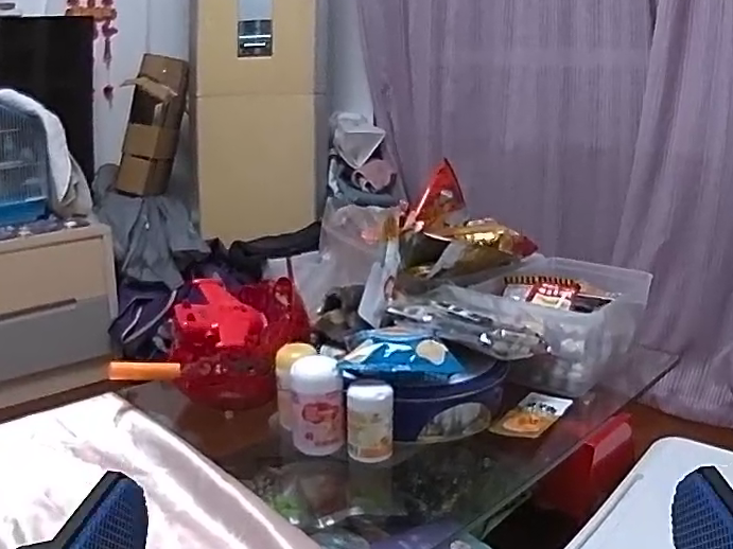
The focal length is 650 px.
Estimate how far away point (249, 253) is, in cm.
205.2
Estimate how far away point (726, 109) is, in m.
1.485
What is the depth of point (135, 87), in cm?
200.7
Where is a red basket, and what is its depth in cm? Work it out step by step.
Pixel: (231, 377)
Opposite edges: (187, 395), (303, 307)
Apparent span = sqrt((303 - 187)**2 + (395 - 307)**2) = 146 px
True span ~ 18.4 cm
Depth = focal length * true span / apparent span = 650 * 18.4 / 146 = 81.9 cm
